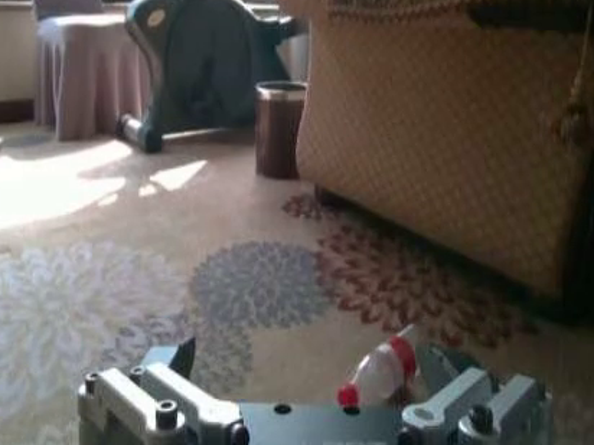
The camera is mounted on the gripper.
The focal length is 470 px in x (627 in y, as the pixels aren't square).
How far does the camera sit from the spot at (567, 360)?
Approx. 90 centimetres.
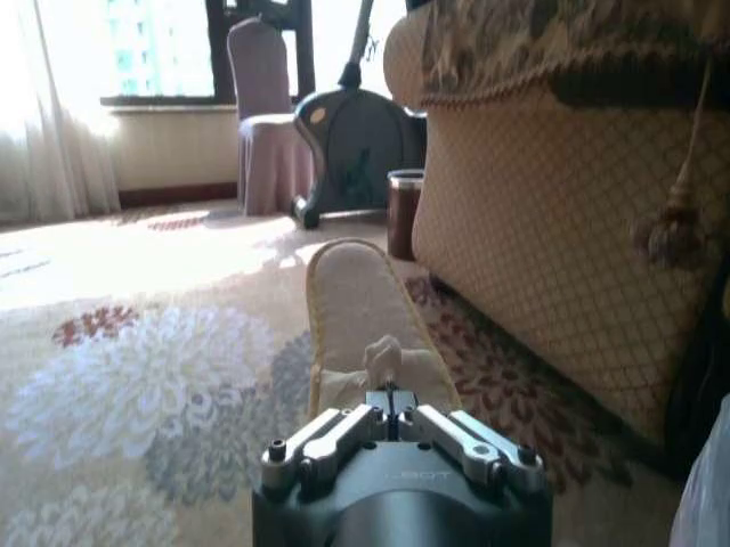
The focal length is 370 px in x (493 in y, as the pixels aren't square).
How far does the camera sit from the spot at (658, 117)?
Approx. 58 centimetres.
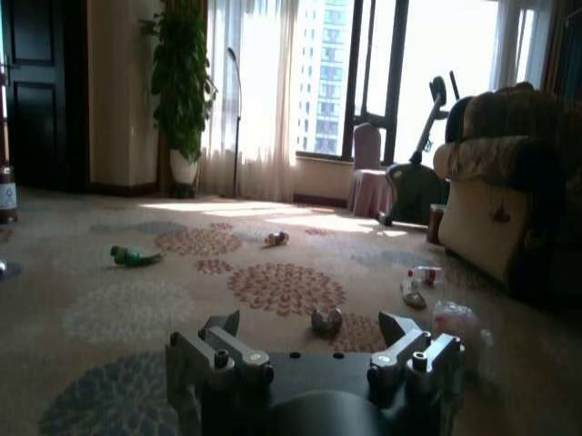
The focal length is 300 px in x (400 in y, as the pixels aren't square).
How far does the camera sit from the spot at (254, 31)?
Approx. 388 centimetres.
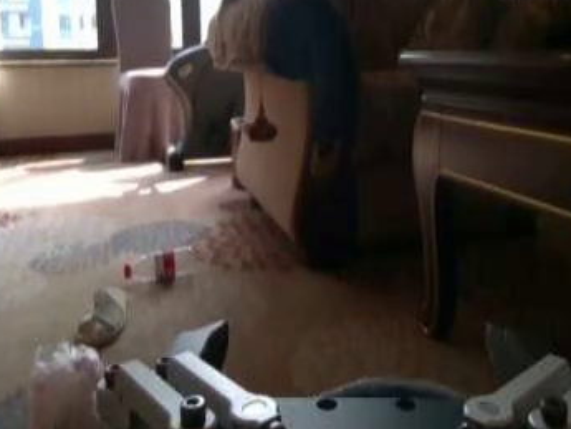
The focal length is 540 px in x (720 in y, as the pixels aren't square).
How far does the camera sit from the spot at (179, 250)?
Approx. 189 centimetres.
